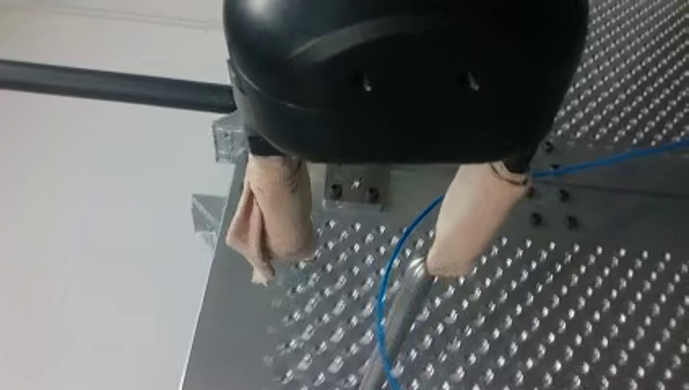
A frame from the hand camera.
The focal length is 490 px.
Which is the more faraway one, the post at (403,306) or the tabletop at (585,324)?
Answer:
The tabletop
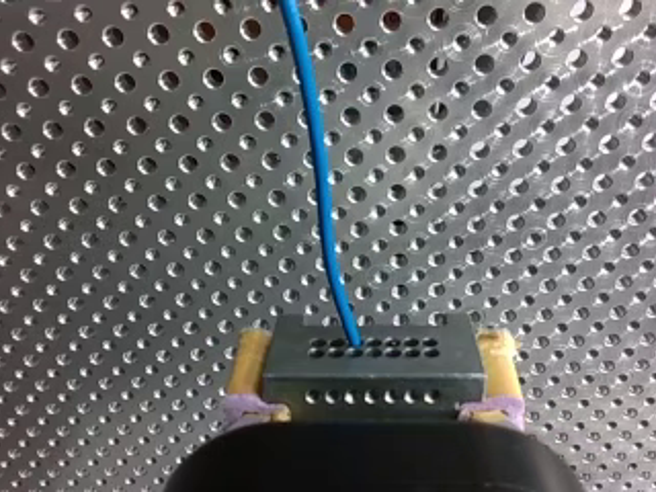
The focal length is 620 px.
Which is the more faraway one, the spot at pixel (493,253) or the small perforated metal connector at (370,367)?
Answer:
The spot at pixel (493,253)
